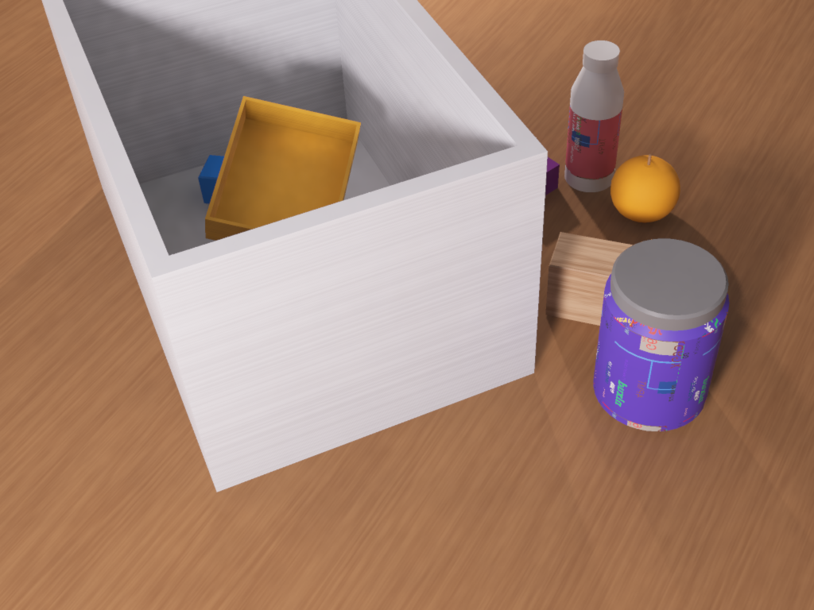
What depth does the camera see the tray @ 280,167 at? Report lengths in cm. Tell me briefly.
Looking through the camera, the tray @ 280,167 is about 88.3cm away.
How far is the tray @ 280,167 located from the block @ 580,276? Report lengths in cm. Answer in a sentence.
The distance separating the tray @ 280,167 and the block @ 580,276 is roughly 25.7cm.
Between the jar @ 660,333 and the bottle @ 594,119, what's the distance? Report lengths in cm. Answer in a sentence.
Taking depth into account, the jar @ 660,333 and the bottle @ 594,119 are 27.6cm apart.
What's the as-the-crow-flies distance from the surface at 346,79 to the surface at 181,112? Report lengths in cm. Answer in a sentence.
Going straight from the surface at 346,79 to the surface at 181,112 covers 15.9cm.
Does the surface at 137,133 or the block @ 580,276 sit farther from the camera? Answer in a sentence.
Of the two, the surface at 137,133 and the block @ 580,276, the farther is the surface at 137,133.
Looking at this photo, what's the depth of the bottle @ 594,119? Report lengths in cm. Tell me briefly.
Along the camera's viewing axis, the bottle @ 594,119 is 94.1cm out.
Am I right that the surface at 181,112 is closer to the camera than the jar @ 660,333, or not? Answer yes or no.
no
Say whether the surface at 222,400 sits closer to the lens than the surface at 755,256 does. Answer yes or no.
yes
